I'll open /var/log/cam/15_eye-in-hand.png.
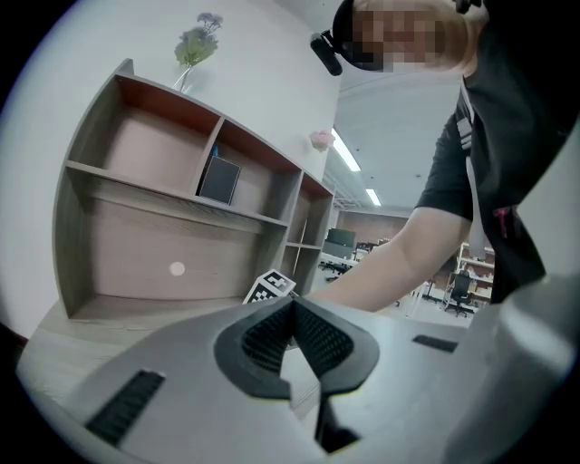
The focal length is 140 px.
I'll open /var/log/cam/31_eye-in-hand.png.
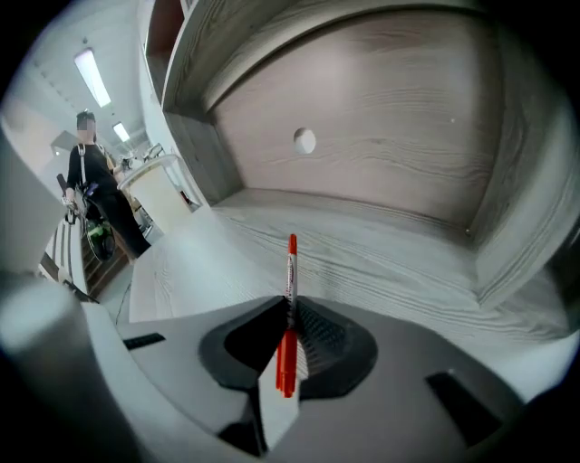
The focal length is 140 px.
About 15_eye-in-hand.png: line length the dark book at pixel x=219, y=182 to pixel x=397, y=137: 231.4 centimeters.
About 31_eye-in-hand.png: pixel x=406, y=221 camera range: 15.5 centimeters.
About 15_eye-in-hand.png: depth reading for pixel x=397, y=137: 137.7 centimeters.
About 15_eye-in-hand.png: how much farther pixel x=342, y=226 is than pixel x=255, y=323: 451.0 centimeters.
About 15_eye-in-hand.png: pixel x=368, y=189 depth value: 287.7 centimeters.
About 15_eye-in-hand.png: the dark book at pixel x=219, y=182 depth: 32.3 centimeters.
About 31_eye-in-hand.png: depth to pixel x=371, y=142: 14.5 centimeters.
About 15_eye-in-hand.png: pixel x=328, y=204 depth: 62.9 centimeters.
